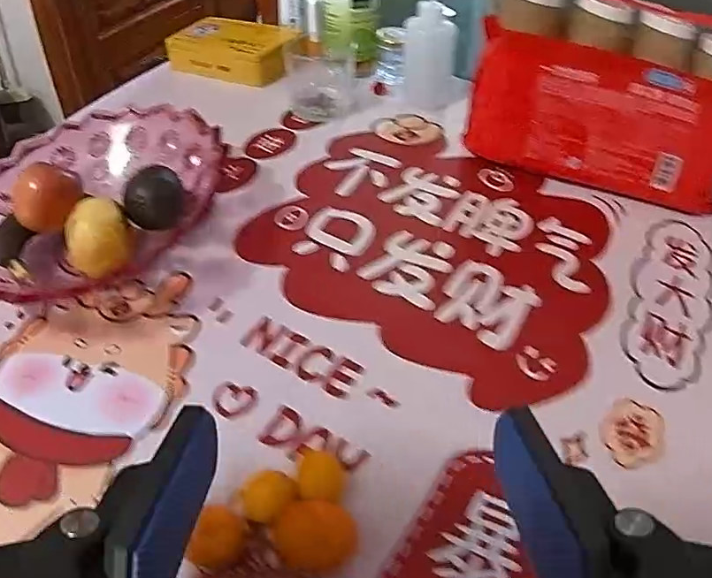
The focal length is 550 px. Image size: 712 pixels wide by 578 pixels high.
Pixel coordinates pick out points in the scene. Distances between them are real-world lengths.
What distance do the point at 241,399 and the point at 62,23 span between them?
4.107ft

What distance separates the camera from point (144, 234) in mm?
472

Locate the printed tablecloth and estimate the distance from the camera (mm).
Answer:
(441, 266), 456 mm

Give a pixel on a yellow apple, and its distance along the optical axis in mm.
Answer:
(98,236), 396 mm

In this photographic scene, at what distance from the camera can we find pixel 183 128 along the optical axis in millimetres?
503

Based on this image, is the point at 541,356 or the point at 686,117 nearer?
the point at 541,356

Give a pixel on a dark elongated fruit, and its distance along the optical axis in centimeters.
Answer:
[11,241], 40.9 centimeters

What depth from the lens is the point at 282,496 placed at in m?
0.298

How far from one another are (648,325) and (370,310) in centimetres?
23.6

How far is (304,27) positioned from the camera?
2.280ft

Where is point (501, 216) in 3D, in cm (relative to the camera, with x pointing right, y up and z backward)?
(13.8, 6.8, -49.8)

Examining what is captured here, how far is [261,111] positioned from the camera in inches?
24.81

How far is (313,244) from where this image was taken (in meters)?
0.473

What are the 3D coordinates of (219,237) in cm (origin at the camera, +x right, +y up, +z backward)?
(-12.4, 4.7, -48.1)

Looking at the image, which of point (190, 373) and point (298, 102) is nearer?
point (190, 373)

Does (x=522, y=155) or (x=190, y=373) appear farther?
(x=522, y=155)

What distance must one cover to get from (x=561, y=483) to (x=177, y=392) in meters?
0.338

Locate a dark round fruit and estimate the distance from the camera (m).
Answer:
(153, 197), 0.428 m

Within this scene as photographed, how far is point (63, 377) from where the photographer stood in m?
0.377

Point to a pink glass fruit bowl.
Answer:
(177,147)

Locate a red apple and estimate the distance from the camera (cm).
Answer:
(41, 195), 40.7 cm

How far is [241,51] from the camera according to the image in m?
0.654

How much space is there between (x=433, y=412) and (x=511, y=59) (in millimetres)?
329
